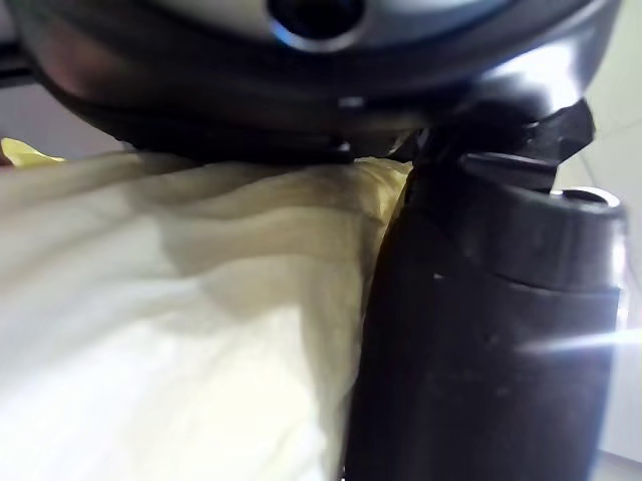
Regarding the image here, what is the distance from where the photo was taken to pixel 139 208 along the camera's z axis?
6.2 centimetres

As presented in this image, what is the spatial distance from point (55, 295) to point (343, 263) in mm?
51

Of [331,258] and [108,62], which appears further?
[331,258]

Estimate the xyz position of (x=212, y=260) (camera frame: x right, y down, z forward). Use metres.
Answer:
(-0.024, 0.001, 0.060)

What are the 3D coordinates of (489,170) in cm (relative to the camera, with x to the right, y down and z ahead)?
(2.7, -1.5, 5.2)

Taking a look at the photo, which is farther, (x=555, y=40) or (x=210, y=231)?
(x=210, y=231)

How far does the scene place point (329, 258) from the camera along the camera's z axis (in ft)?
0.213

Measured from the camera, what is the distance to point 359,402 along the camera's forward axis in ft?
0.187

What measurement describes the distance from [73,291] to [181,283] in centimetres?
1.6

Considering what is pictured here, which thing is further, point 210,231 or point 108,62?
point 210,231

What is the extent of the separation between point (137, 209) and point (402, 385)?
0.201 feet

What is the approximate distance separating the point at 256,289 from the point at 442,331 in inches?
1.37

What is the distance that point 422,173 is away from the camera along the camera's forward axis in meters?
0.060

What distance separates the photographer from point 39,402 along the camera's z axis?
0.139ft

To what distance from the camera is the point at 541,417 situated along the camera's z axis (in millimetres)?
50

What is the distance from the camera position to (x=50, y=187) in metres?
0.066

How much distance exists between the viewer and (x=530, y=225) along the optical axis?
5.0 cm

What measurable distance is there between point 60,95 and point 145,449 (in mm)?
81

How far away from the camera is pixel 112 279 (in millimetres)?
53

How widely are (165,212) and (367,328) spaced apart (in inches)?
1.88

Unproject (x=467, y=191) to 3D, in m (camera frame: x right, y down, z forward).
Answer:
(0.023, -0.011, 0.053)
